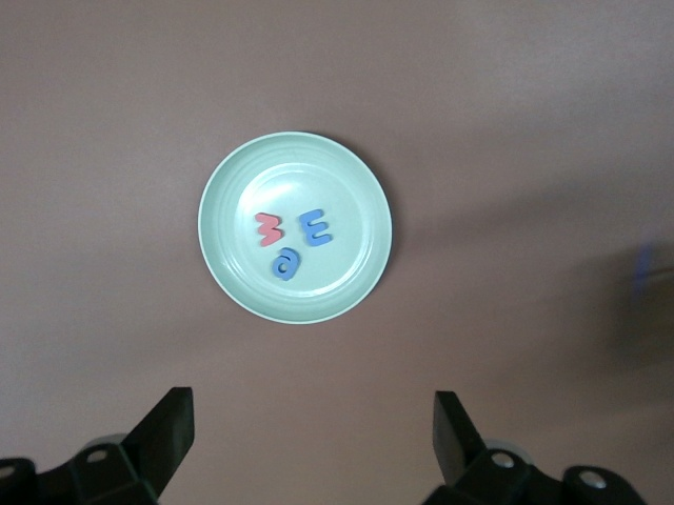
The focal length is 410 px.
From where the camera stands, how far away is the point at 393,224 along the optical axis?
435 millimetres

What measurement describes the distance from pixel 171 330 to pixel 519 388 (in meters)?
0.41

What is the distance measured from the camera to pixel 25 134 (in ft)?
1.42

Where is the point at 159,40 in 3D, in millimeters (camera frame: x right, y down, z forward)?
(-180, -216, 403)

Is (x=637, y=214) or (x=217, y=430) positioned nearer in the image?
(x=637, y=214)

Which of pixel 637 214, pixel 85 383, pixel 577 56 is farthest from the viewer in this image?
pixel 85 383

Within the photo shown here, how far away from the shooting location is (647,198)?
1.355 feet

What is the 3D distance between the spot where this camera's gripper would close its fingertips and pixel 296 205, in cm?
29.3

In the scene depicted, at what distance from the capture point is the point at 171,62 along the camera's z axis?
0.41m

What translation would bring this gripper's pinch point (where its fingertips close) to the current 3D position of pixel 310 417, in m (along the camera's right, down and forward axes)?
(-0.027, 0.134, 0.335)

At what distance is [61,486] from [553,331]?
46.9 cm

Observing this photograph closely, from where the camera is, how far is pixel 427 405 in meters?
0.48

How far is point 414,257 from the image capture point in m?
0.44

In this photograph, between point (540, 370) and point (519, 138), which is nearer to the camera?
point (519, 138)

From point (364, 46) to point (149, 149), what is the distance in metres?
0.25

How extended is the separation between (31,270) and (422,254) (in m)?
0.45

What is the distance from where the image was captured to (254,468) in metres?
0.52

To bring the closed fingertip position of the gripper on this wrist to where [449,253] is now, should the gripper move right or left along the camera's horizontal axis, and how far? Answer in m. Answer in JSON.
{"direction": "right", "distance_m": 0.127}

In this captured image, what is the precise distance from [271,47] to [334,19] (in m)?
0.07

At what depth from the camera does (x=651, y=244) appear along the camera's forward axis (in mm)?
424

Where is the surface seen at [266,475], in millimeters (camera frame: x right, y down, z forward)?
(-95, 282, 525)

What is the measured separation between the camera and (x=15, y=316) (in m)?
0.49

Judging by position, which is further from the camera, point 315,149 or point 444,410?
point 315,149

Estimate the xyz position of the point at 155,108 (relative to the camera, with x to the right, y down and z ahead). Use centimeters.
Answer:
(-19.2, -15.4, 42.0)

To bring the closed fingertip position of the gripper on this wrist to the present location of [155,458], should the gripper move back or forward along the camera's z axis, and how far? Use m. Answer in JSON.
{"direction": "back", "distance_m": 0.045}

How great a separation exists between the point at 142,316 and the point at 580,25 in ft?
1.80

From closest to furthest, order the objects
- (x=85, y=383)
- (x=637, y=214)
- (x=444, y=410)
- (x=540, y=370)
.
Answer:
(x=444, y=410), (x=637, y=214), (x=540, y=370), (x=85, y=383)
